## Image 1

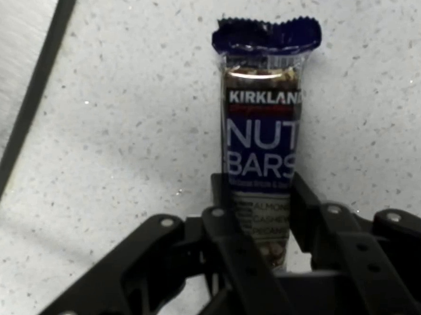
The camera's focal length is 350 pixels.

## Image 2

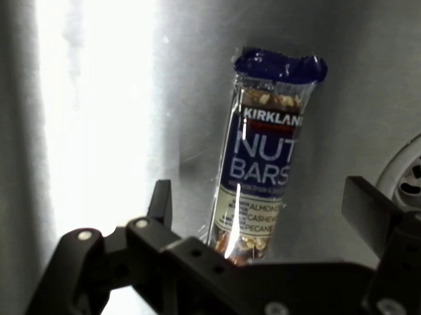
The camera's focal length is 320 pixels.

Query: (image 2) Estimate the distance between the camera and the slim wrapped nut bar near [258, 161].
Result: Approximately 16.0 centimetres
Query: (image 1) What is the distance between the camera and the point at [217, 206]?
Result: Approximately 13.4 centimetres
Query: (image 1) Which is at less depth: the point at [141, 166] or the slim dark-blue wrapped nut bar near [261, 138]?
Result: The slim dark-blue wrapped nut bar near [261, 138]
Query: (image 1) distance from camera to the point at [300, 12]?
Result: Approximately 15.6 centimetres
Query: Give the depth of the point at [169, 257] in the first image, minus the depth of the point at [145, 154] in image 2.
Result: -6.2 centimetres
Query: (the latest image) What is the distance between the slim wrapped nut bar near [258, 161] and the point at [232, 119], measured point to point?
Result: Approximately 2.5 centimetres
